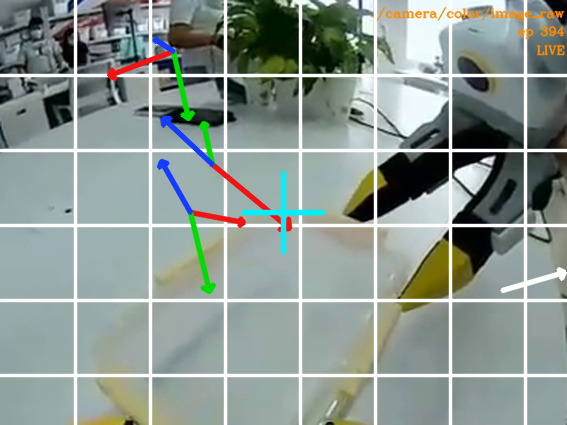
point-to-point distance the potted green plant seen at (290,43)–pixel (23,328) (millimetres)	676
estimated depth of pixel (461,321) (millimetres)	243
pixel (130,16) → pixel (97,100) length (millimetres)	2076
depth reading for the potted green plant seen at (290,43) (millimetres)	635
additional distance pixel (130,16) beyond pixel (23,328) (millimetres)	3571
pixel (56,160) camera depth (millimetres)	524
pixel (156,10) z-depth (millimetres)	4428
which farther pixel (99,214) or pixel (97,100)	pixel (97,100)
